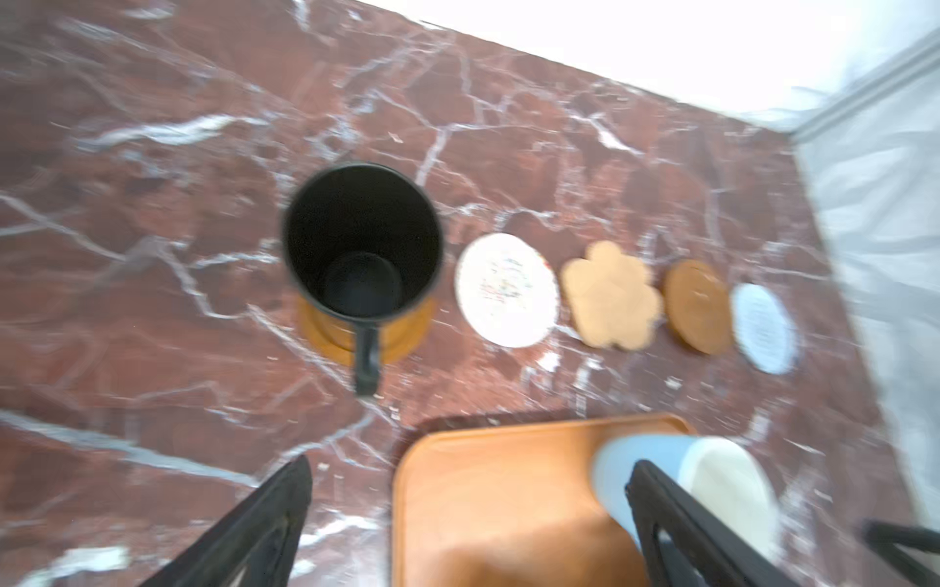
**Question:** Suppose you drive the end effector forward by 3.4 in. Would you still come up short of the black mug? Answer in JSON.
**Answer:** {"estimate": true}

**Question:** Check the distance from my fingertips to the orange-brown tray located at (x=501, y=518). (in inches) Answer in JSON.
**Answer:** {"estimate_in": 8.4}

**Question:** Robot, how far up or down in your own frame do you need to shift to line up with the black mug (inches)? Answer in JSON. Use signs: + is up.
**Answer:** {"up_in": 0.3}

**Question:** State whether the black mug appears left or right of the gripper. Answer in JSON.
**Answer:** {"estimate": "left"}

